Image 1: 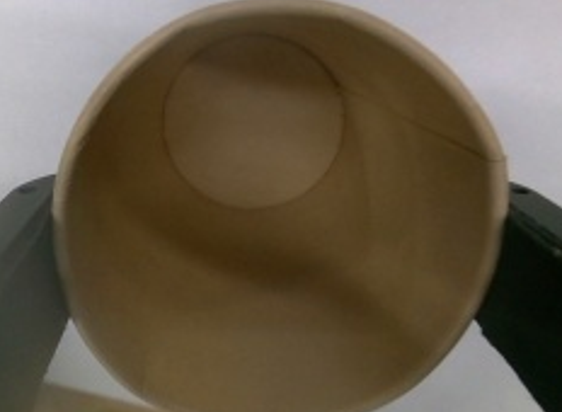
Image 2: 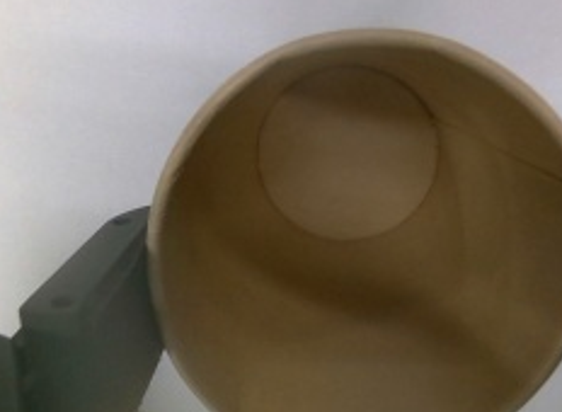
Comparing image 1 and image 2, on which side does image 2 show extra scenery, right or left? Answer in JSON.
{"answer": "left"}
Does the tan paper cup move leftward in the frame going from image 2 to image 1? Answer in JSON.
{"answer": "yes"}
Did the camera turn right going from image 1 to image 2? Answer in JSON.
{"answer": "no"}
